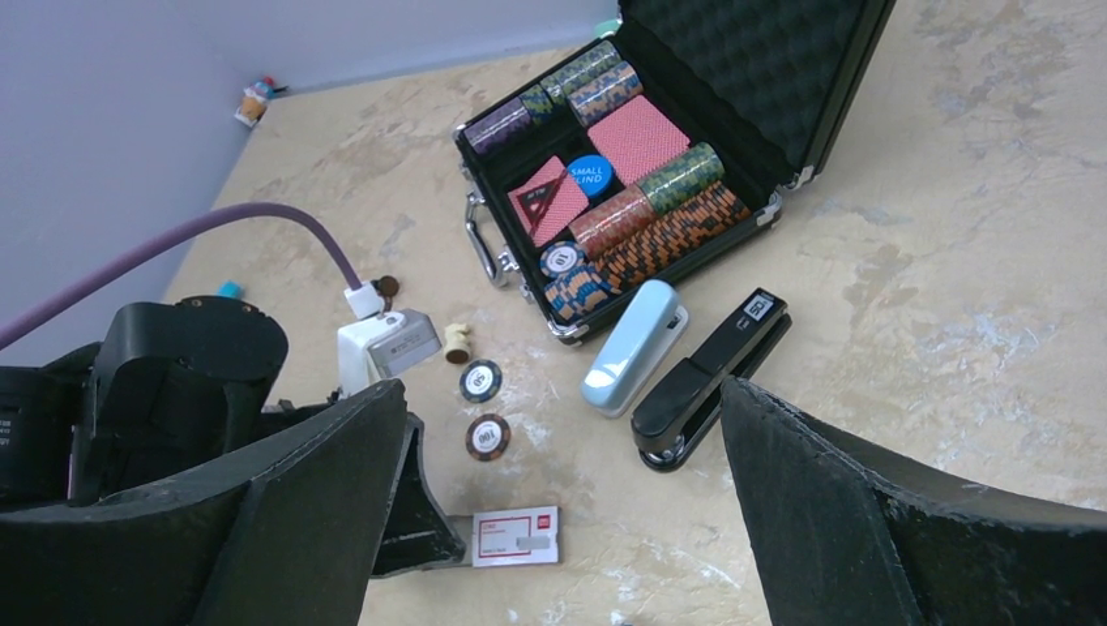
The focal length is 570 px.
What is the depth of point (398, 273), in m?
0.594
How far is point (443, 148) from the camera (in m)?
0.662
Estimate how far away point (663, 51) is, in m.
0.538
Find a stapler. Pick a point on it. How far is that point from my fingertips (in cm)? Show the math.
Where the fingertips would meet: pixel (556, 421), depth ~ 14.8 cm
Stapler: pixel (674, 417), depth ~ 36.4 cm
Ahead = object depth - fingertip depth = 36.4 - 14.8 = 21.6 cm
Right of the fingertips ~ 7.2 cm
Down from the fingertips ~ 3.6 cm
Straight-line distance = sqrt(ahead**2 + right**2 + down**2) = sqrt(21.6**2 + 7.2**2 + 3.6**2) = 23.1 cm
